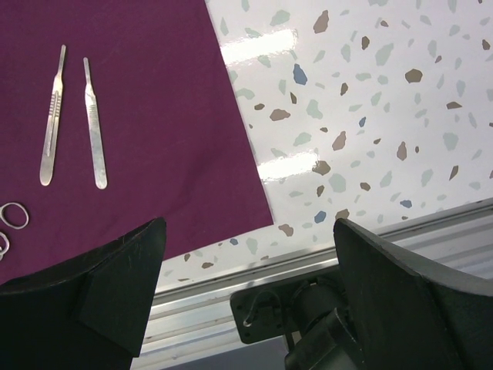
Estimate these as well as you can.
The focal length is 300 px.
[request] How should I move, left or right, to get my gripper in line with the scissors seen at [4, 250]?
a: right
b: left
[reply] b
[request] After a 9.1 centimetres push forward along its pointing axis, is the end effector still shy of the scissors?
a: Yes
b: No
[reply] b
